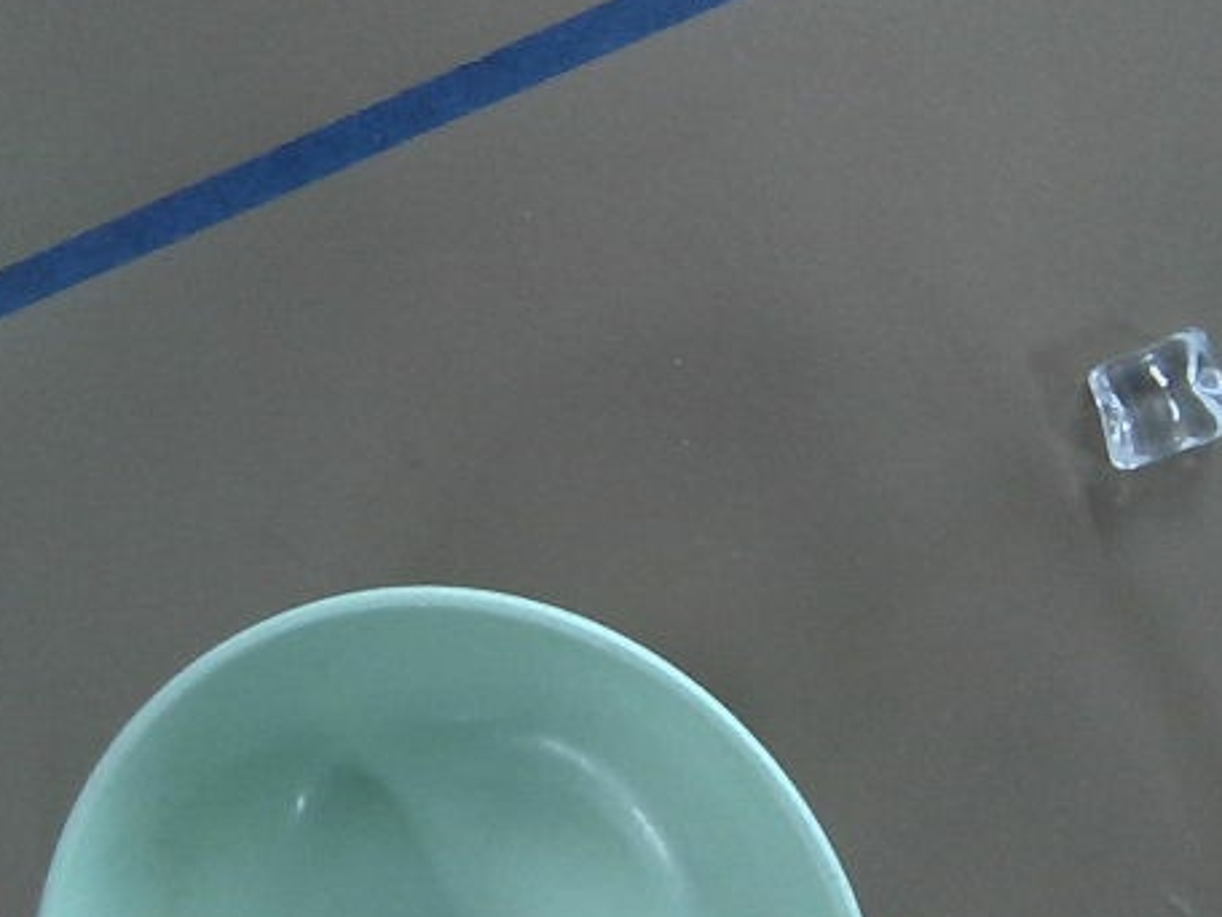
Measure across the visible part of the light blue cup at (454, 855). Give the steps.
Real size ≈ 12.4 cm
Edges: (57, 855), (832, 855)
Size in the image = 832 − 57 = 775 px
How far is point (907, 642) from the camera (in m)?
0.231
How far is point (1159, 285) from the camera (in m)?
0.223
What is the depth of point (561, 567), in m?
0.244
